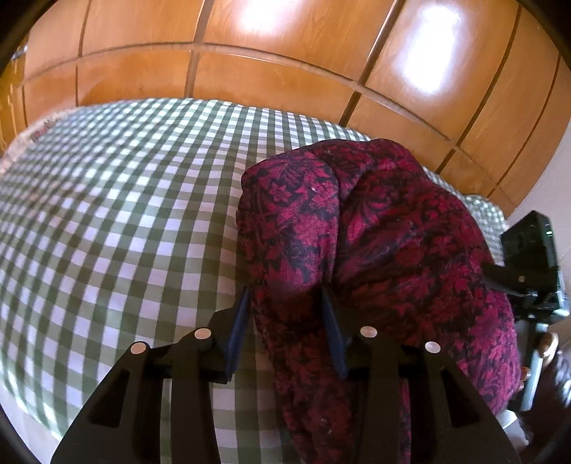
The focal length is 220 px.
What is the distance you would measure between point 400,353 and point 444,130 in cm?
67.1

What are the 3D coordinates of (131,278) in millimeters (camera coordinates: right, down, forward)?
(-138, 40, 164)

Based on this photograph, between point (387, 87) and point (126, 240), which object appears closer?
point (126, 240)

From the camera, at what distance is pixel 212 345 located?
0.071m

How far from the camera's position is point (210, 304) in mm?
176

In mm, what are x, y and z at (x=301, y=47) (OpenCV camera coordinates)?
(38, -386, 327)

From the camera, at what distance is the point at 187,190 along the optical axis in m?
0.252

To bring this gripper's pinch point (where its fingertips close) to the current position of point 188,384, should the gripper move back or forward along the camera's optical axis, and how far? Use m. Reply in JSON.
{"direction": "back", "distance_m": 0.080}

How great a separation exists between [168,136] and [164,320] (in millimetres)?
312

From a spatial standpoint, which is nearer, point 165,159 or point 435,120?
point 165,159

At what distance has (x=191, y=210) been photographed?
0.234 m

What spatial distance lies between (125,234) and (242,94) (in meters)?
0.403

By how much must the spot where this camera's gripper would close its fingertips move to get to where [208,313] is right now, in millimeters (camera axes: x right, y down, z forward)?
(-62, 30, 39)

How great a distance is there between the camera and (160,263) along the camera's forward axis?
0.603 ft

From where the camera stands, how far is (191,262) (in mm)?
196

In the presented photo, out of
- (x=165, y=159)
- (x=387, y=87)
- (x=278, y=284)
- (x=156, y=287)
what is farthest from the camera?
(x=387, y=87)

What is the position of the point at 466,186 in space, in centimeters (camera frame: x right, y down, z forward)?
(69.5, -18.6, 59.8)

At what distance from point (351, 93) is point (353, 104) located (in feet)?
0.094

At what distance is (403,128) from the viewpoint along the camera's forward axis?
0.455m

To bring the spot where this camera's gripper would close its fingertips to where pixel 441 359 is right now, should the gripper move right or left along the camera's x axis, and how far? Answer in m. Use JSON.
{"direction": "right", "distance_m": 0.058}

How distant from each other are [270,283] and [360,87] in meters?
0.479

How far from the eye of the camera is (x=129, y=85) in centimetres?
36.8

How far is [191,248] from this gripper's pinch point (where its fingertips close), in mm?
120

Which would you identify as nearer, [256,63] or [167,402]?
[167,402]

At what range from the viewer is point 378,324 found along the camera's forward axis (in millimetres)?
105

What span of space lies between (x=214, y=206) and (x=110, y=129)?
29.8 cm

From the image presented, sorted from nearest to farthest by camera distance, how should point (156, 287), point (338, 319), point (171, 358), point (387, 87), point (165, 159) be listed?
point (171, 358) < point (338, 319) < point (156, 287) < point (165, 159) < point (387, 87)
